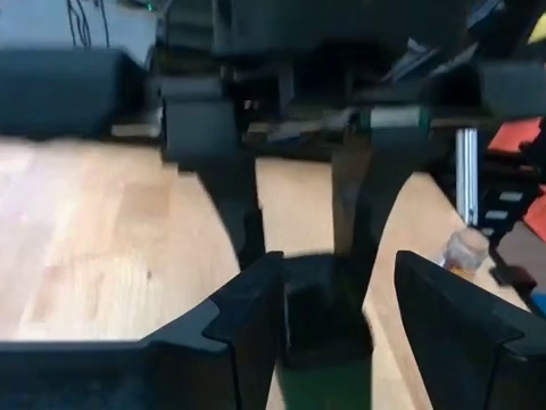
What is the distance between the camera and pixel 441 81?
133 millimetres

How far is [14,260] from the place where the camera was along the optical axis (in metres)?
0.31

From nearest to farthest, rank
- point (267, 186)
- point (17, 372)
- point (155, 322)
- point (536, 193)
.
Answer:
point (17, 372), point (155, 322), point (267, 186), point (536, 193)

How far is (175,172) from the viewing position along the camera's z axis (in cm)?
43.1

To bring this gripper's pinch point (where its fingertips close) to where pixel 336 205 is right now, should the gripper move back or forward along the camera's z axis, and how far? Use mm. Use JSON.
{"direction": "forward", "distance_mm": 55}

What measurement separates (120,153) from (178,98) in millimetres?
353

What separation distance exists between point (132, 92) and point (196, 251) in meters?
0.24

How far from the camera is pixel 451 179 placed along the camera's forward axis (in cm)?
53.3

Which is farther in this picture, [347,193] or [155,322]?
[155,322]

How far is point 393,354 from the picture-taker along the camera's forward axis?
303 millimetres

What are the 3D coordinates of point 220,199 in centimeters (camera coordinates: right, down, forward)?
(-1.7, -0.2, 12.3)

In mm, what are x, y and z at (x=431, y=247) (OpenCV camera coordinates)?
(188, 50, 421)

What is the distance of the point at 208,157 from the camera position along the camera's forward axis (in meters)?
0.11

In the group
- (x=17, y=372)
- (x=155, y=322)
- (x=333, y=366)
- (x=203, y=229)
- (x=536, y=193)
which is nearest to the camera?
(x=17, y=372)

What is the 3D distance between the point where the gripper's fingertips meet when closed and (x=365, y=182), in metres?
0.04

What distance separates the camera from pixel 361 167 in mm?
130

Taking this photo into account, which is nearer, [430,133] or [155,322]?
[430,133]

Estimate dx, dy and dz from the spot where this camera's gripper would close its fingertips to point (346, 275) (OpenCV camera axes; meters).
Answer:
(0.008, 0.006, 0.026)

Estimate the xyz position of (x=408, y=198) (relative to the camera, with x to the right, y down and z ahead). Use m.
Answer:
(0.186, -0.009, 0.489)

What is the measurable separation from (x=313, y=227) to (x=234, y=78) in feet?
0.99

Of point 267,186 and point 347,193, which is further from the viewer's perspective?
point 267,186

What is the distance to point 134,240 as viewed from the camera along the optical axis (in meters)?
0.34

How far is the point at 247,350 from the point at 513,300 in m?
0.42

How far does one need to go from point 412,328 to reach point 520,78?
9.2 cm

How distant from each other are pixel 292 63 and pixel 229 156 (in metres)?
0.03

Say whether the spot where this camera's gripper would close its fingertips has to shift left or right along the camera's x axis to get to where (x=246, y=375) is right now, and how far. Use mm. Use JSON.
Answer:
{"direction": "left", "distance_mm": 24}

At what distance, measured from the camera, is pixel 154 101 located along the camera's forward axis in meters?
0.12
